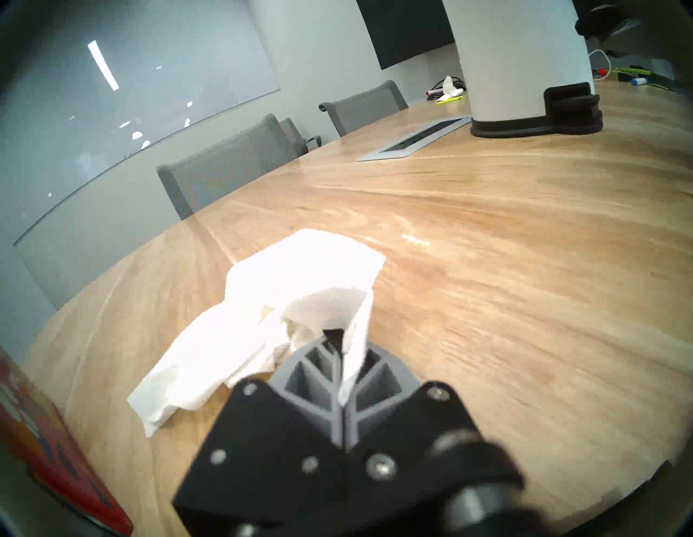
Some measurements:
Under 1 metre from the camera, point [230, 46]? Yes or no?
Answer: no
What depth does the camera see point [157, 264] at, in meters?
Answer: Looks like 0.403 metres.
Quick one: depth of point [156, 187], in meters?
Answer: Depth: 1.999 metres.
